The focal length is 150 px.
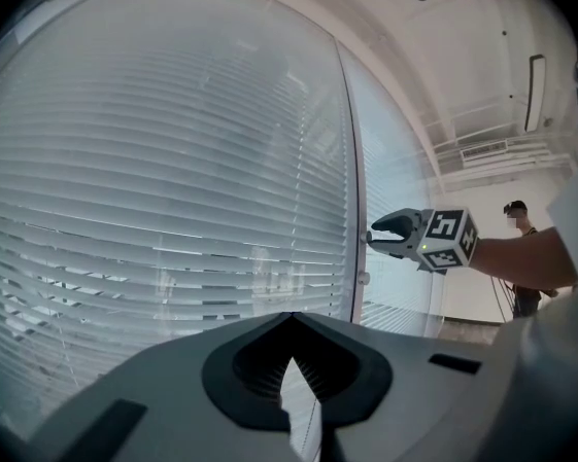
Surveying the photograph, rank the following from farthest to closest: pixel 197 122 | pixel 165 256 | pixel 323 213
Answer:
1. pixel 323 213
2. pixel 197 122
3. pixel 165 256

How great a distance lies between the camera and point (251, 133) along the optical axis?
23.7 cm

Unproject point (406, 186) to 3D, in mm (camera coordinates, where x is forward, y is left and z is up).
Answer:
(629, -557, 219)

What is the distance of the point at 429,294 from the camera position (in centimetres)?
79.5

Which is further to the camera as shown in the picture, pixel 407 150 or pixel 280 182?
pixel 407 150

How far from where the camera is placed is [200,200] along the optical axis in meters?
0.187

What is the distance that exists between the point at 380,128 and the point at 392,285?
25.38 inches

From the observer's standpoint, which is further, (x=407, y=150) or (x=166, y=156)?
(x=407, y=150)

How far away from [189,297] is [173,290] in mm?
21

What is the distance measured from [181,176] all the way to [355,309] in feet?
1.359

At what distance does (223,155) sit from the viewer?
0.682 ft

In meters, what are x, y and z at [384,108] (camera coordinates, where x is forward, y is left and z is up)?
(0.671, -0.531, 0.699)

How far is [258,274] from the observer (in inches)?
8.64

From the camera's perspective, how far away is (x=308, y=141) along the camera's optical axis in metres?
0.305

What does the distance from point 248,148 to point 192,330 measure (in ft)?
0.908

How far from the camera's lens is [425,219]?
0.220 m

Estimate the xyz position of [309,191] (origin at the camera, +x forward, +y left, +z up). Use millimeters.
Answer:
(291, -39, 75)

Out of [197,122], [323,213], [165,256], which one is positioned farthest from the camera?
[323,213]

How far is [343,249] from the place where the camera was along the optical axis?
1.067 ft

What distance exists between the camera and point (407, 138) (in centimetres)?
84.1

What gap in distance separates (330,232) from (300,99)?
0.320 m

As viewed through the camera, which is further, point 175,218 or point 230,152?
point 230,152

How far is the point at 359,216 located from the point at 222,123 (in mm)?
337
